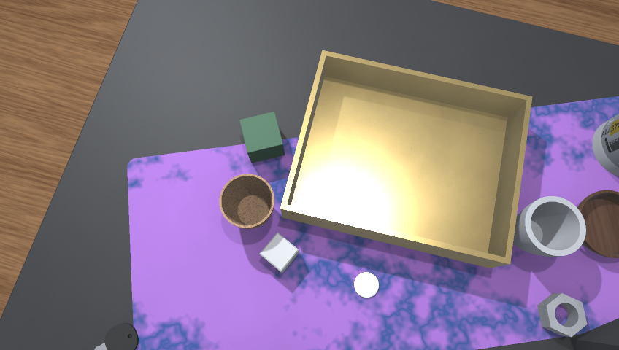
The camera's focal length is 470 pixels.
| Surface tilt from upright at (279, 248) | 90 degrees |
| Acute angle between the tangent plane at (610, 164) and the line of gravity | 1 degree |
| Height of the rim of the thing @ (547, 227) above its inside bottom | 48 mm |
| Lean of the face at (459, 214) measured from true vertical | 90 degrees |
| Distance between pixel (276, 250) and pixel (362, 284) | 86 mm |
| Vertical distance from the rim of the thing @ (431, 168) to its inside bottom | 42 mm |
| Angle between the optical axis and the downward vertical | 15 degrees |
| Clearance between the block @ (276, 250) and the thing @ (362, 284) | 57 mm |
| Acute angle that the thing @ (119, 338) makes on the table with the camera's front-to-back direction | 65 degrees |
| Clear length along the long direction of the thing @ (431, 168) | 188 mm |
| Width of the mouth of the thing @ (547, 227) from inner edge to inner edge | 41 mm |
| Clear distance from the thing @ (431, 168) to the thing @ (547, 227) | 5 mm |
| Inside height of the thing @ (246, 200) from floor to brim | 46 mm |
